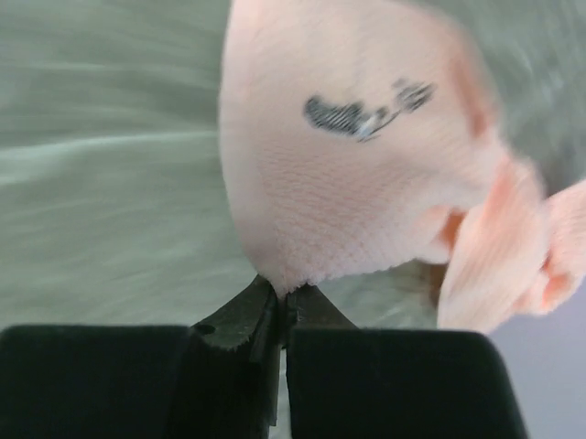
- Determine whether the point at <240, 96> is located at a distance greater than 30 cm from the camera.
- No
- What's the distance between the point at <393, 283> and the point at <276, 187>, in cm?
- 15.8 cm
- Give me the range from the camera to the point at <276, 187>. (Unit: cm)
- 17.9 cm
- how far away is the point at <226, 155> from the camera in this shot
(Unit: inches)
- 7.2 in
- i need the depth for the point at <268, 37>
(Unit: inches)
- 6.9 in
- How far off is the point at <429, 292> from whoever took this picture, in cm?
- 31.8 cm
